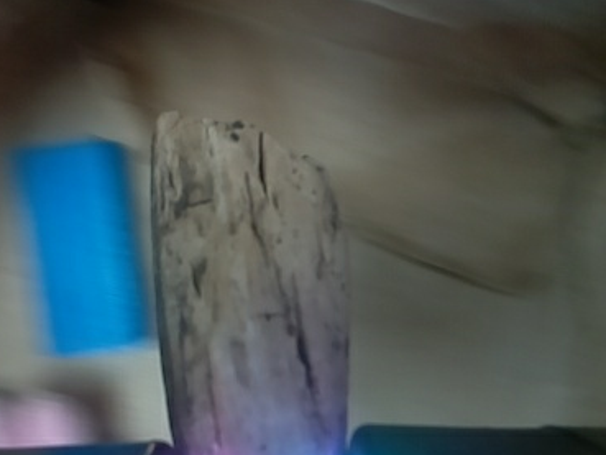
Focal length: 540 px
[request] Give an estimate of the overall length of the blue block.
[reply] about 0.058 metres
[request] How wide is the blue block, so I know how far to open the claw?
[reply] about 0.028 metres
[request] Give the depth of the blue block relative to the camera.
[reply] about 0.151 metres
